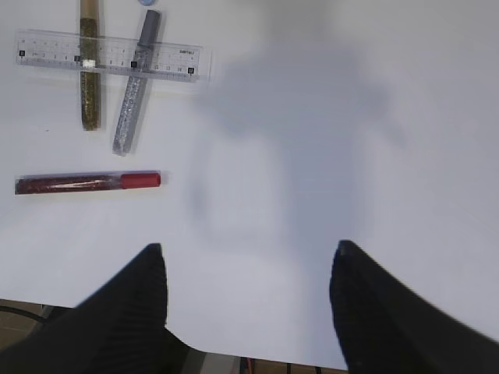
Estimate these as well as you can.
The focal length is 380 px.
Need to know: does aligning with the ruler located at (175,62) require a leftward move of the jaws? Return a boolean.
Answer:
True
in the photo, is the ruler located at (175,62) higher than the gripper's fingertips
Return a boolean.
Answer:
True.
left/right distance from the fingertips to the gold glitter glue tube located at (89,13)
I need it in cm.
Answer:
13.5 centimetres left, approximately.
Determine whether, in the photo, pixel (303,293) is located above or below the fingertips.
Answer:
Pixel (303,293) appears below the fingertips in the photo.
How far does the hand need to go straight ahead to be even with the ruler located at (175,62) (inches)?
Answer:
Around 10.1 inches to go.
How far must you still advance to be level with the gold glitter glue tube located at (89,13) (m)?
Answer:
Around 0.273 metres to go.
